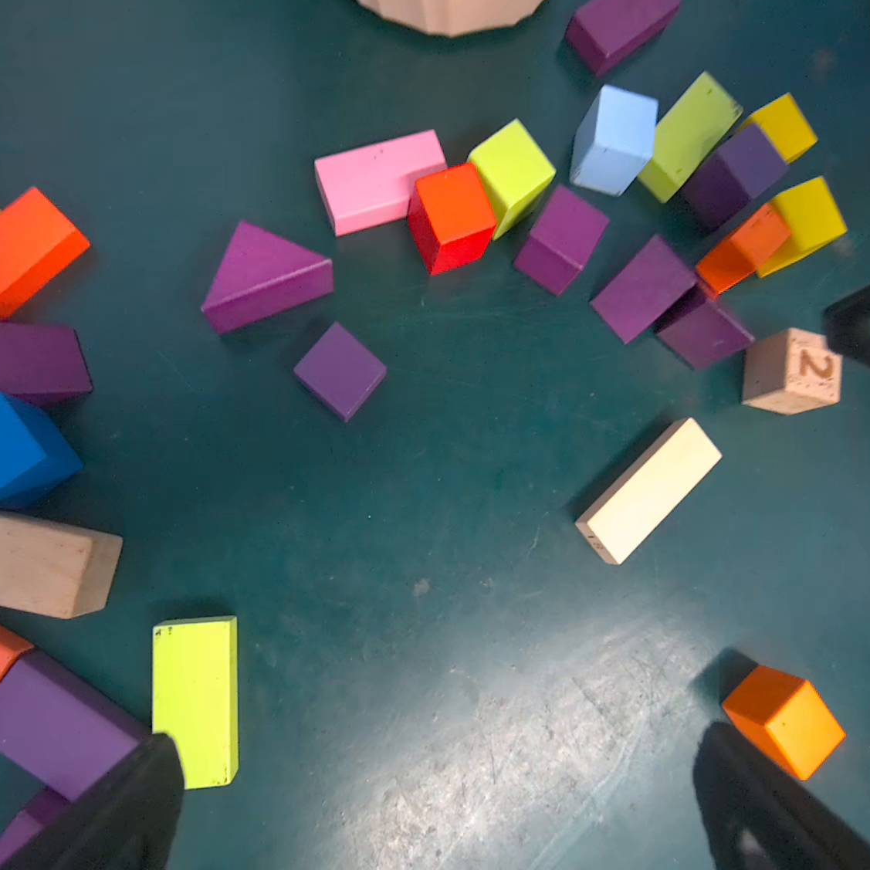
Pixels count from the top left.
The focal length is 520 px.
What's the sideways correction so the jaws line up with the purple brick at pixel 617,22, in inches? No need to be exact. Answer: 4 inches right
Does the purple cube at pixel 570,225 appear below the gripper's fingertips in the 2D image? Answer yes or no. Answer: No
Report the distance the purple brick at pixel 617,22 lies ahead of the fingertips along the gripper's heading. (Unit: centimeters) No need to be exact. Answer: 27 centimeters
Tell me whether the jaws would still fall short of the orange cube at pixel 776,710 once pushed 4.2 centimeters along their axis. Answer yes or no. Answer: Yes
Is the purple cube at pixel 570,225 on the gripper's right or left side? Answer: Right
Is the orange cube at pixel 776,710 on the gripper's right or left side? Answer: Right
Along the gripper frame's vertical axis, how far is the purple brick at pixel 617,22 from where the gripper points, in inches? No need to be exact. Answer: 6 inches up
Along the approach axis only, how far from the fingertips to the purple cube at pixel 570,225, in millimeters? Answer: 192 millimeters
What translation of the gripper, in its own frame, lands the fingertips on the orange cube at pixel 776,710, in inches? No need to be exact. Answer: 6 inches right, 4 inches down, 4 inches forward
